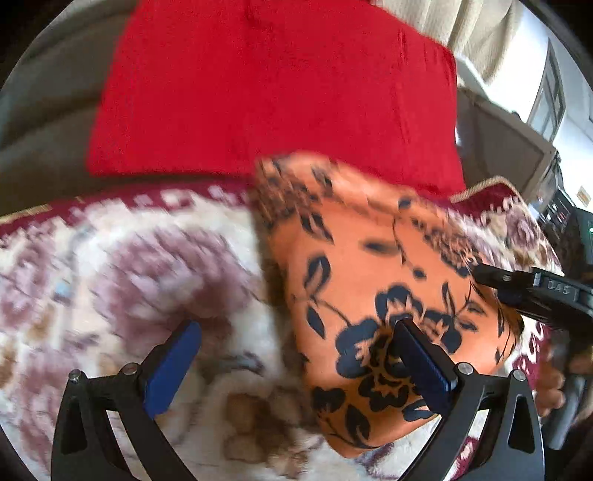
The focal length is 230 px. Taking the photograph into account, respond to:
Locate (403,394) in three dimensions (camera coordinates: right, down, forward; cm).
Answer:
(5.1, 6.6, 8.4)

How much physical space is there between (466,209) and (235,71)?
618 millimetres

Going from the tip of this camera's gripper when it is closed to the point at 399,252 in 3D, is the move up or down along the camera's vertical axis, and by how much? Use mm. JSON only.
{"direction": "up", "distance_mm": 36}

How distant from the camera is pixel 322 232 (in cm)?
15.2

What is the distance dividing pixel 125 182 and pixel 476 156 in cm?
102.5

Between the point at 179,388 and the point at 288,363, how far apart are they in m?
0.07

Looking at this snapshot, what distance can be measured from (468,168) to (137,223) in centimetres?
87.8

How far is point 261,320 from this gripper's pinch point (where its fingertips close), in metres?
0.04

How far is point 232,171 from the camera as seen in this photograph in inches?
12.25

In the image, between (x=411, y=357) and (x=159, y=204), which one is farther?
(x=159, y=204)

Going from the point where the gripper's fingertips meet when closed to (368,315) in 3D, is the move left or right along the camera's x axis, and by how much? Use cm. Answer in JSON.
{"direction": "right", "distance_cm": 4.1}

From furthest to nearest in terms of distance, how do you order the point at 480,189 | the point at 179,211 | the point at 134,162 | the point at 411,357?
the point at 480,189
the point at 134,162
the point at 179,211
the point at 411,357

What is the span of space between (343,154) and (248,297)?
307 millimetres

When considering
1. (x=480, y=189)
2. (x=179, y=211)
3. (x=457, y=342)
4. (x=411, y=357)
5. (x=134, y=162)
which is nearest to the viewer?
(x=411, y=357)

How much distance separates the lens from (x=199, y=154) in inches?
11.13

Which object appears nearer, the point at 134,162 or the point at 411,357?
the point at 411,357

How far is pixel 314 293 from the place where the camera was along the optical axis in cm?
12.8

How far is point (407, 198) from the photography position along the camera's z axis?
0.755 feet

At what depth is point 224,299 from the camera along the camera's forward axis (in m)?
0.16

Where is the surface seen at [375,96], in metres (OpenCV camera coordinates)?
(0.160, -0.315, 0.352)

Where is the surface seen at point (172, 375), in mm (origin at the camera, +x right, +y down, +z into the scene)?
(-49, 49, 72)

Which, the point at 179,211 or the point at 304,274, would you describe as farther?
the point at 179,211

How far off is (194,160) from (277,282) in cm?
22.6

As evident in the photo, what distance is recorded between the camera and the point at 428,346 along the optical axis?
0.08 metres

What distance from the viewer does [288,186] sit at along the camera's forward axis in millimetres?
199

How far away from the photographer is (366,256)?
0.14 m

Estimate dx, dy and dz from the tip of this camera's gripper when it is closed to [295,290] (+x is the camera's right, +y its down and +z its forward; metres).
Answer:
(0.000, -0.013, 0.005)
